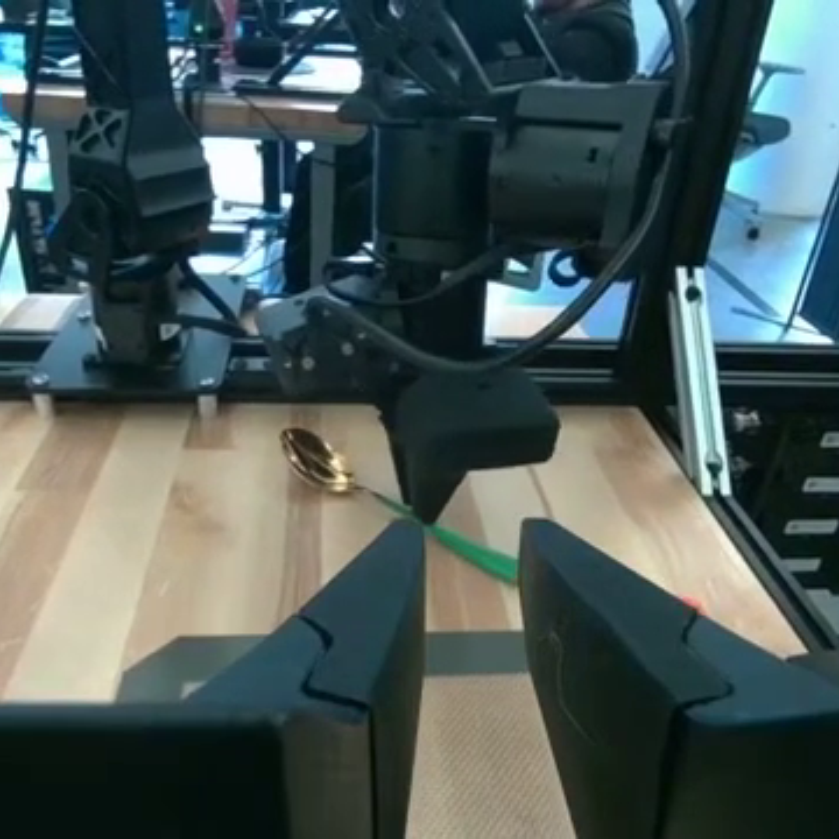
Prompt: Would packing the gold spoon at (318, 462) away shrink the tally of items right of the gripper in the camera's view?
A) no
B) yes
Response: A) no

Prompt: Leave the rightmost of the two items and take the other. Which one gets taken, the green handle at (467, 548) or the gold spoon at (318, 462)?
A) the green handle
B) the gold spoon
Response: B) the gold spoon

